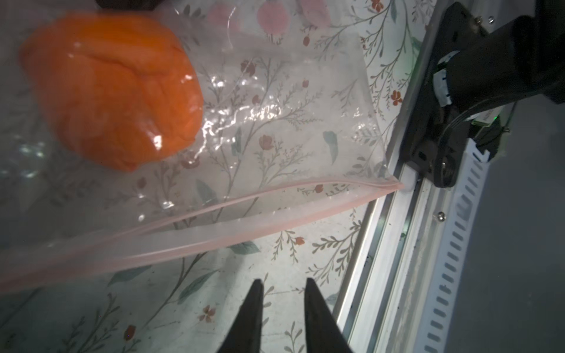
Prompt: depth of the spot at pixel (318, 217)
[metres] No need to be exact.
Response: 0.17 m

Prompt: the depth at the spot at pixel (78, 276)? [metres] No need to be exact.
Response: 0.12 m

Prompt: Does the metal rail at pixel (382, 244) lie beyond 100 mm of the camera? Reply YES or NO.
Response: YES

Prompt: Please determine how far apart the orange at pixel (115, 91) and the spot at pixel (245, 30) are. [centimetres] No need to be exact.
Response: 12 cm

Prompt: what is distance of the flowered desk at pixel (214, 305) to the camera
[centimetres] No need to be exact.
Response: 14 cm

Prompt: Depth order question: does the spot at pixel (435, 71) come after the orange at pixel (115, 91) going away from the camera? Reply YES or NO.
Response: YES

